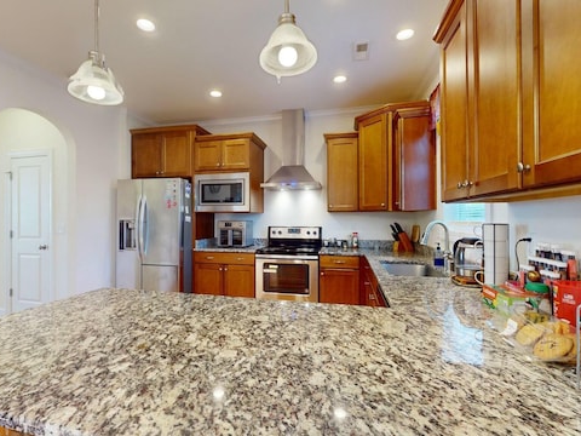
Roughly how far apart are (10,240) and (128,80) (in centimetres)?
265

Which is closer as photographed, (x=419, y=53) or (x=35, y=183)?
(x=419, y=53)

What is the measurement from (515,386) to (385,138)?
2831 mm

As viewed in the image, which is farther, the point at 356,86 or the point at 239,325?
the point at 356,86

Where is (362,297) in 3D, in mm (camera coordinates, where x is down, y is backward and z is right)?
(813, -3024, 725)

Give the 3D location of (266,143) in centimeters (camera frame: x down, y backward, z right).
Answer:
(-104, -404, -35)

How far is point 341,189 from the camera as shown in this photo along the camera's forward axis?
140 inches

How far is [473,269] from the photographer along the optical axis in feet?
5.60

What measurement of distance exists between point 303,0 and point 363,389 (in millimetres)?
2221

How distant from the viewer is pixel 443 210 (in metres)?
2.73

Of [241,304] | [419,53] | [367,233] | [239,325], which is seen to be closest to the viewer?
[239,325]

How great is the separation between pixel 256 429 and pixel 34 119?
4566 millimetres

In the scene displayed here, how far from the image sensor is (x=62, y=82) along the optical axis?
2852mm

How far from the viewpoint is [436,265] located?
2.36 m

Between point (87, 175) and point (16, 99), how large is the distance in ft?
2.98

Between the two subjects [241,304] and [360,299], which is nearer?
[241,304]

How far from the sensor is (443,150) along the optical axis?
1628 millimetres

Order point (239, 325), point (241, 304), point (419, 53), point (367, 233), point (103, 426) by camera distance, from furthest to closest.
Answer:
point (367, 233), point (419, 53), point (241, 304), point (239, 325), point (103, 426)

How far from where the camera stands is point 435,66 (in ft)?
8.92

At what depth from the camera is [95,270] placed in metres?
3.23

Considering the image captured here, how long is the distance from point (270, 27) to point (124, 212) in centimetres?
262

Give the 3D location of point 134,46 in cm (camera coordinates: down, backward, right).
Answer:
(-143, -233, -130)

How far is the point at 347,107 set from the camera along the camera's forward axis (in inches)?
149
